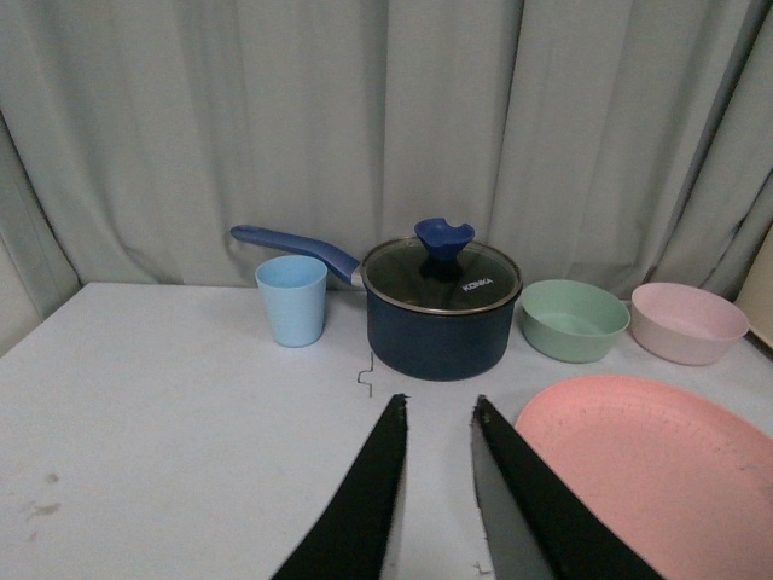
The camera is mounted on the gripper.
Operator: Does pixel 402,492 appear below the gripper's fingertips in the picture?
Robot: Yes.
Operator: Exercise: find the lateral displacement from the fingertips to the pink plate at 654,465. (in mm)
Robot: The left/right displacement of the pink plate at 654,465 relative to the tool tip is 215 mm right.
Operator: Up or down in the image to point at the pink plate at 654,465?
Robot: To point right at the pink plate at 654,465, the image-frame shift for the gripper is down.
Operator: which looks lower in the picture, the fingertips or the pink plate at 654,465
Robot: The pink plate at 654,465 is lower in the picture.
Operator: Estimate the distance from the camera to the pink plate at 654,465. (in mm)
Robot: Looking through the camera, the pink plate at 654,465 is about 400 mm away.
